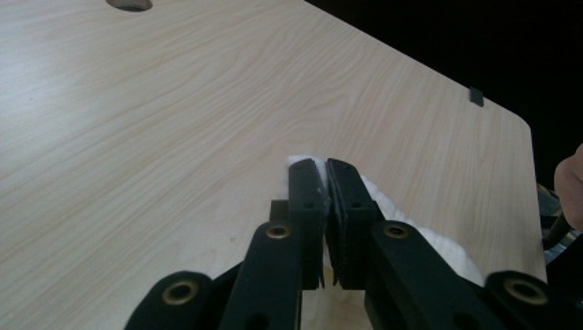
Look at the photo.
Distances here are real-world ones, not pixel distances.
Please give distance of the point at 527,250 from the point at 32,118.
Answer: 42.5 centimeters
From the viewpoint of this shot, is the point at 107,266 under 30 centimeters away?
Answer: yes
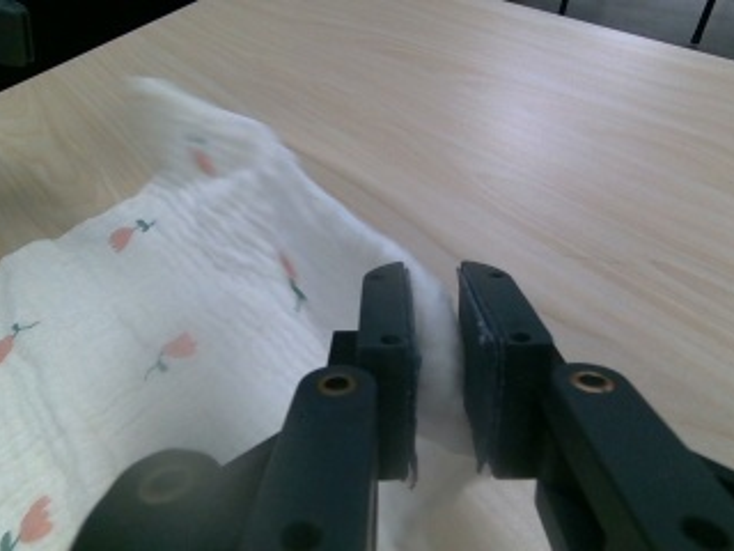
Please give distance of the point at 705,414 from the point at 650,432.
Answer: 15.0 centimeters
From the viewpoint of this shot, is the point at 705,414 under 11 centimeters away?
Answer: no
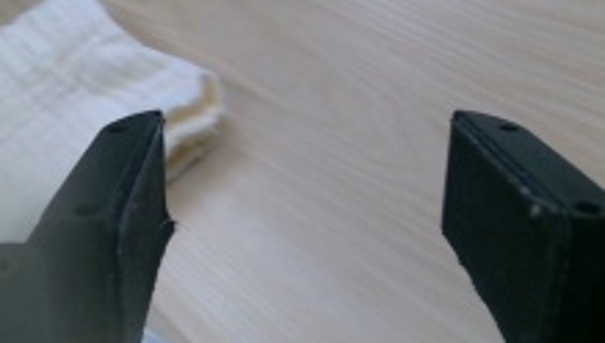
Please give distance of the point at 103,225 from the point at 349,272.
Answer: 15.9 centimeters
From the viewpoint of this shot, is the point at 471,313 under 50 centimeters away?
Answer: yes
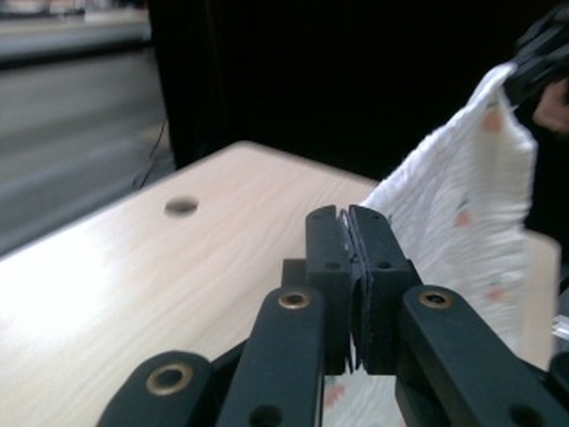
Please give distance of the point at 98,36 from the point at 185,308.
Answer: 145.2 centimeters
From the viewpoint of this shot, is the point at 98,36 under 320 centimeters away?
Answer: yes
